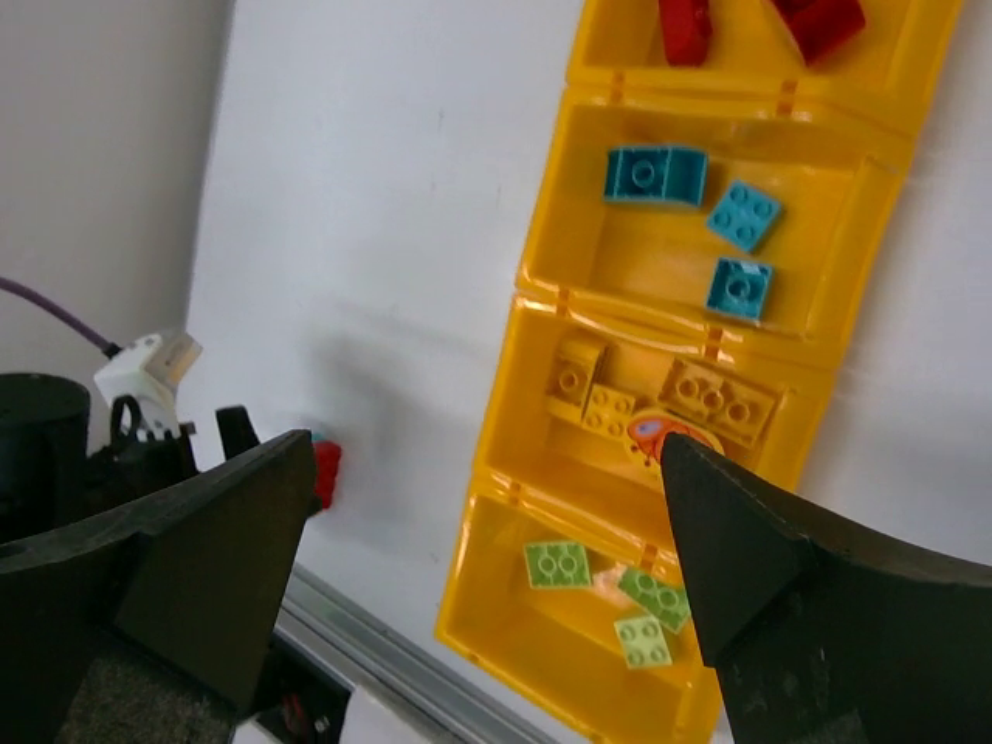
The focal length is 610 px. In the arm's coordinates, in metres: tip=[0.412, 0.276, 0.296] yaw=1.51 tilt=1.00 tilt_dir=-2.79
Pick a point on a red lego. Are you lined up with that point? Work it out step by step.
Red lego: at (687, 30)
Where the gripper would land if lowered vertically: (724, 405)
Offset right in the picture ≈ -0.015 m
Offset up in the picture ≈ 0.218 m
Picture right, in the arm's axes = (cos(yaw), sin(yaw)) = (cos(1.51), sin(1.51)) = (0.061, 0.998)
Picture up, in the arm's axes = (-sin(yaw), cos(yaw)) = (-0.998, 0.061)
Move = offset right × picture right + offset up × picture up = -0.015 × (0.061, 0.998) + 0.218 × (-0.998, 0.061) = (-0.218, -0.002) m
New position = tip + move = (0.412, 0.276) + (-0.218, -0.002) = (0.194, 0.274) m
Length of the move = √((-0.218)² + (-0.002)²) = 0.218 m
Lined up (within 0.02 m)? 0.218 ≥ 0.02, so no
